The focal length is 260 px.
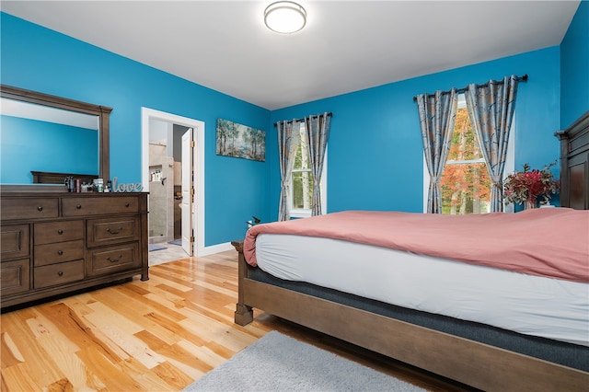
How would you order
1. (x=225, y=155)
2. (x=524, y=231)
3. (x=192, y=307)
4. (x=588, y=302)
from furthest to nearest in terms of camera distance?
(x=225, y=155)
(x=192, y=307)
(x=524, y=231)
(x=588, y=302)

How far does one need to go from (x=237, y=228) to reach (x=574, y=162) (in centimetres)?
420

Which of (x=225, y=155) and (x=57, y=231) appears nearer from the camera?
(x=57, y=231)

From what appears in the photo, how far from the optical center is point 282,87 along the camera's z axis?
403 cm

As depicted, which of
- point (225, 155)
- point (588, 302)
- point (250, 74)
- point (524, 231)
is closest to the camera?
point (588, 302)

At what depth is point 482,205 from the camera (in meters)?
3.34

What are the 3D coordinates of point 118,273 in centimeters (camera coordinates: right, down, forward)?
(-185, 82, 275)

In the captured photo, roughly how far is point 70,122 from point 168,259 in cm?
211

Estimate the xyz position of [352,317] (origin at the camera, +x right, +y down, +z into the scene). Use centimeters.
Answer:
(32, 68, 147)

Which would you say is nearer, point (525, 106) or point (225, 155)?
point (525, 106)

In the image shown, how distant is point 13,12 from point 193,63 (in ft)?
5.14

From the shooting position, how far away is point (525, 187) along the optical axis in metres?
2.64

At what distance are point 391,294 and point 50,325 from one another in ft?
8.03

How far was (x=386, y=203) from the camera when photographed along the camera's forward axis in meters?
3.88

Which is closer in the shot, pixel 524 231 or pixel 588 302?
pixel 588 302

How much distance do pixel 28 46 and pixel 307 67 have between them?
283 cm

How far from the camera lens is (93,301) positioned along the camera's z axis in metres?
2.40

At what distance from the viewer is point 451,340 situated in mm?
1177

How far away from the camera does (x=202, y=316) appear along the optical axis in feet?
6.92

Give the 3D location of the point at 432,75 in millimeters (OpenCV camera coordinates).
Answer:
(1851, -1616, 3521)

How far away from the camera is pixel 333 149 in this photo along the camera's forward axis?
4.40 meters

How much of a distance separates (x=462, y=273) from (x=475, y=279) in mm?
48

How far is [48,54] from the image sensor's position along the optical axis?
8.50 ft
